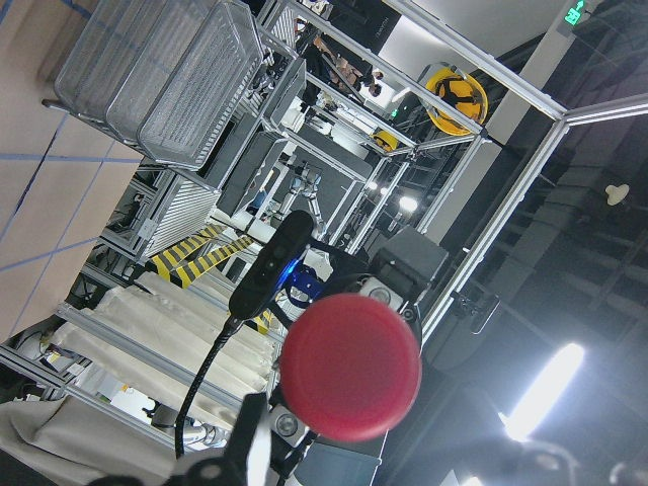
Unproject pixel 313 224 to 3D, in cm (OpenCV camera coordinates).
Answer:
(-0.9, -1.4, 32.5)

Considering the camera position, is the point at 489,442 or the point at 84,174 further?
the point at 84,174

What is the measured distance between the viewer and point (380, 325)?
0.192m

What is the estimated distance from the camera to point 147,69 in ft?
2.374

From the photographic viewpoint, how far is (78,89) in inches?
28.00

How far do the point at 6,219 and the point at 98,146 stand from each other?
242 millimetres

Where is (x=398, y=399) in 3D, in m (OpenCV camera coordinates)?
(0.028, 0.060, 0.183)

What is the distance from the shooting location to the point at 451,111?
173.4 cm

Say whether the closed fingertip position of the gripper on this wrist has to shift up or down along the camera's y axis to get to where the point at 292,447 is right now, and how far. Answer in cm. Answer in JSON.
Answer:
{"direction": "down", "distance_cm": 6.4}

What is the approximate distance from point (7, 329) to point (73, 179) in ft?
1.321

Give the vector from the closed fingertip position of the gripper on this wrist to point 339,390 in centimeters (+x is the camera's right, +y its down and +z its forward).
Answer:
(-0.7, 0.0, 2.4)

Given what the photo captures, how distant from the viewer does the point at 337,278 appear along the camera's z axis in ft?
0.991

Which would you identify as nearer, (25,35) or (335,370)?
(335,370)

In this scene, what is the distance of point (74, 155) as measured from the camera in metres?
0.886

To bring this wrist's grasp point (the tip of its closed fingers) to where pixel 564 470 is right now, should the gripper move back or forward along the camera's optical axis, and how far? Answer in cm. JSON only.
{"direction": "back", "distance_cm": 4.5}

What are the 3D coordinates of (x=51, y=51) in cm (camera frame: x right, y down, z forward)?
(-38.3, -26.9, 64.9)

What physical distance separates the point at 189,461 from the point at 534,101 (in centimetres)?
130.5

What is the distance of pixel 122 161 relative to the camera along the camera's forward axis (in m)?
1.119

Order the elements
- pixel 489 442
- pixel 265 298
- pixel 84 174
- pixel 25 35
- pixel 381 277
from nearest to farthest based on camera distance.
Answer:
pixel 489 442, pixel 381 277, pixel 265 298, pixel 25 35, pixel 84 174

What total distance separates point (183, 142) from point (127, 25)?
0.207m

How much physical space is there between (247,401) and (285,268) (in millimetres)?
178

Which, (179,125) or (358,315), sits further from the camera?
(179,125)

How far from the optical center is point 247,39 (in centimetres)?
82.7

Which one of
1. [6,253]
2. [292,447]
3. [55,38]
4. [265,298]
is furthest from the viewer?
[6,253]

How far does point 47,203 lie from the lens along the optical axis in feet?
2.944

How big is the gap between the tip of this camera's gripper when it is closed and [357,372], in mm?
27

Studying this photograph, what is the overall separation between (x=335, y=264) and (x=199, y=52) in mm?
503
